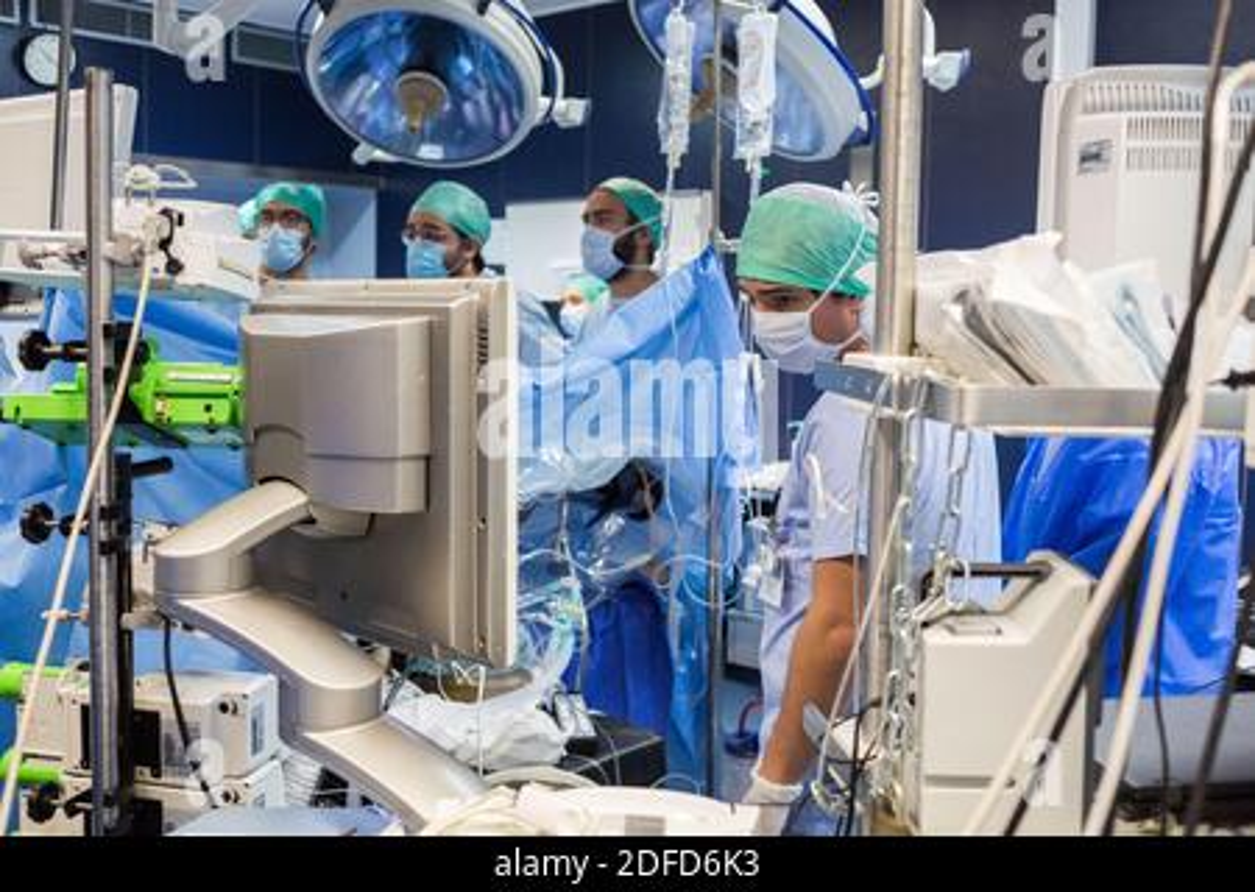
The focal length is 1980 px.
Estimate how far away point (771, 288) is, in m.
3.154
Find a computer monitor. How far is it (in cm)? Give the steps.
Pixel: (391, 455)
Endpoints: (355, 282), (430, 650)
Apparent span = sqrt((430 - 355)**2 + (650 - 282)**2) = 376 px
Actual span ~ 37.4 cm
Distance = focal length * actual span / apparent span = 1980 * 37.4 / 376 = 196.9 cm
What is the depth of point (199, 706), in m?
2.385
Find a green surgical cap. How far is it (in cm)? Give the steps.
Pixel: (810, 241)
Endpoints: (743, 238), (877, 243)
Apparent span = sqrt((877 - 743)**2 + (243 - 238)**2) = 134 px
Actual span ~ 20.8 cm
Distance = focal length * actual span / apparent span = 1980 * 20.8 / 134 = 307.3 cm
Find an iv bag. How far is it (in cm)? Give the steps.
Pixel: (754, 85)
Endpoints: (751, 163), (757, 12)
Apparent span = sqrt((757 - 751)**2 + (163 - 12)**2) = 151 px
Actual span ~ 24.4 cm
Distance = focal length * actual span / apparent span = 1980 * 24.4 / 151 = 319.9 cm
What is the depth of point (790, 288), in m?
3.132
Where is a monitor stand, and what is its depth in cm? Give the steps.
Pixel: (302, 656)
Endpoints: (193, 522), (433, 815)
Apparent span = sqrt((433 - 193)**2 + (815 - 522)**2) = 379 px
Actual span ~ 39.0 cm
Distance = focal length * actual span / apparent span = 1980 * 39.0 / 379 = 203.7 cm
